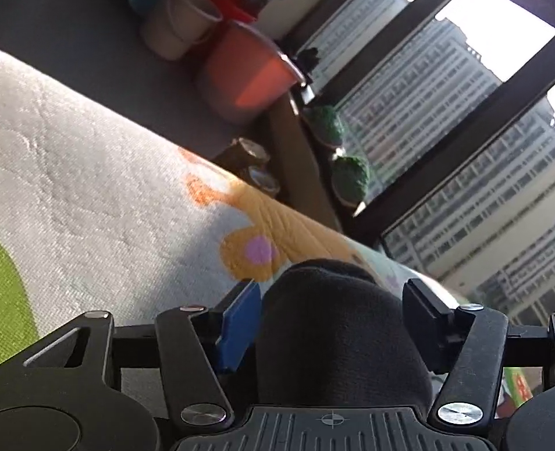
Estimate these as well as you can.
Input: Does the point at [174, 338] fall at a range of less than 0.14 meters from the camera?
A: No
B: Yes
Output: B
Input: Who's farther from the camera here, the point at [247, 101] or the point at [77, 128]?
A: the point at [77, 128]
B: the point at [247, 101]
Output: B
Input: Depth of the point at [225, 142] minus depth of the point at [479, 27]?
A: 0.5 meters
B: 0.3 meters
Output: B
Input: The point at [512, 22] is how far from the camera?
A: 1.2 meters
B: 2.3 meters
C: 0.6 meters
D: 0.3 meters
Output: A
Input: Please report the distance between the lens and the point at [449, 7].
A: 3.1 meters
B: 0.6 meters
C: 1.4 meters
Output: C
